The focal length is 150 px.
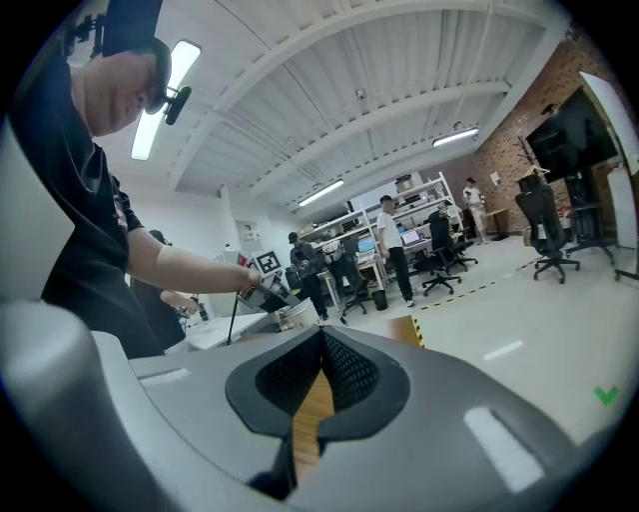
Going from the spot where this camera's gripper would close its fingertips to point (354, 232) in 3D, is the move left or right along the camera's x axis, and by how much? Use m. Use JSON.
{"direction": "right", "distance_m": 0.741}

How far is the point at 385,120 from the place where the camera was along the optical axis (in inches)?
70.17

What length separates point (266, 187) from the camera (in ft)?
9.06

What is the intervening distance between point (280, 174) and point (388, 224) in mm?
2082

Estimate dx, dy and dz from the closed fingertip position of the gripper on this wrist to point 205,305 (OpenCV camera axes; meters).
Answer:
(-1.573, 0.665, 1.558)

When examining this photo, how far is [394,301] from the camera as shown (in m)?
2.28

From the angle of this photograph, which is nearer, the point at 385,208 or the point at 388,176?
the point at 385,208

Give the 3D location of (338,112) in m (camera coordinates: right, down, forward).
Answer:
(0.226, -1.983, 1.694)

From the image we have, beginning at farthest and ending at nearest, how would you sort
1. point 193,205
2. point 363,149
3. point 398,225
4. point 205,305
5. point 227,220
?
1. point 398,225
2. point 363,149
3. point 227,220
4. point 193,205
5. point 205,305

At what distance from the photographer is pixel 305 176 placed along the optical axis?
3193 millimetres

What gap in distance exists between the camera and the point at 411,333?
41.3cm

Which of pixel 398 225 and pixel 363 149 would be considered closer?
pixel 363 149

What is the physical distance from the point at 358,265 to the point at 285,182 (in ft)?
7.88

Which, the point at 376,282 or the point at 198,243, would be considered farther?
the point at 376,282

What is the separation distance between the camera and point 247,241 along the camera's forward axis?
2467 mm

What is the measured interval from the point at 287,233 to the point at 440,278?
138.87 inches

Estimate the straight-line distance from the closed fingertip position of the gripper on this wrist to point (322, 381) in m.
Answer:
0.38

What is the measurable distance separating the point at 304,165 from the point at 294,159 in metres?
0.42

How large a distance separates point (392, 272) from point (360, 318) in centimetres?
170.0

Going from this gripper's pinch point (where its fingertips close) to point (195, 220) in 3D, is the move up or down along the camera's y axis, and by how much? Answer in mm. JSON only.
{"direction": "up", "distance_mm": 537}

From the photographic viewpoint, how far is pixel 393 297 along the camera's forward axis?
243.9 centimetres

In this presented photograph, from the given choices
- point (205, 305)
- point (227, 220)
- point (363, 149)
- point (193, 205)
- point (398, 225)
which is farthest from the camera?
point (398, 225)

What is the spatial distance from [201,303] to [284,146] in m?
2.60

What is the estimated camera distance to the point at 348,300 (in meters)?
3.01

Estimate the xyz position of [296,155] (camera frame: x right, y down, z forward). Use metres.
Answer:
(-0.468, -1.671, 2.342)

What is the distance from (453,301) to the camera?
4.925 feet

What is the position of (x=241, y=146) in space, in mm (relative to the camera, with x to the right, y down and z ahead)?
(-1176, -1514, 1757)
